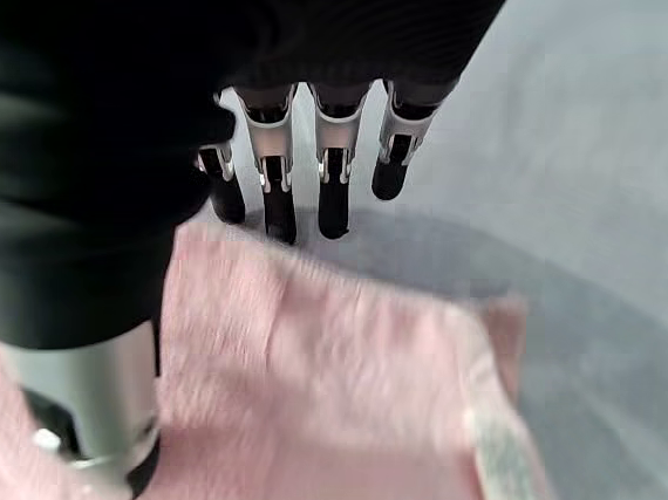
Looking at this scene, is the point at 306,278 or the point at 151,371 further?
the point at 306,278

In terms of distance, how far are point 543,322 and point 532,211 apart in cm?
7.0

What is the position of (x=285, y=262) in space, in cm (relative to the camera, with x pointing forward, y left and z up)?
(16.5, 2.2, -0.6)

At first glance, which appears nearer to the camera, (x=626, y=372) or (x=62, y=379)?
(x=62, y=379)

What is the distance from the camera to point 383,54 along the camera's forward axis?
0.278ft

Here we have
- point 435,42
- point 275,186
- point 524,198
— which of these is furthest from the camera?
point 524,198

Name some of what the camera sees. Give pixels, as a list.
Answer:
- pink towel (343, 402)

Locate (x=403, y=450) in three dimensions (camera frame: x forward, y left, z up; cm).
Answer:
(15.7, -3.0, -8.7)

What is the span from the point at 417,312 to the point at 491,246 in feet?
0.27

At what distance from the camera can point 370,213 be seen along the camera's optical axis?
0.21 meters

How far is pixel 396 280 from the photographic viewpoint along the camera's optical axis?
22.3 cm

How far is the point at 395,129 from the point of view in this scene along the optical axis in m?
0.13

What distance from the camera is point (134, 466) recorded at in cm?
8.0

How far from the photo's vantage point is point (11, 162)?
0.155 feet

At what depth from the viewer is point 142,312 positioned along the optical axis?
68mm

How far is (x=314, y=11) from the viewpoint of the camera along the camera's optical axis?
7.2cm

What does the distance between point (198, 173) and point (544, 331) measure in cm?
23.9

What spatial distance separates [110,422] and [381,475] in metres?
0.12
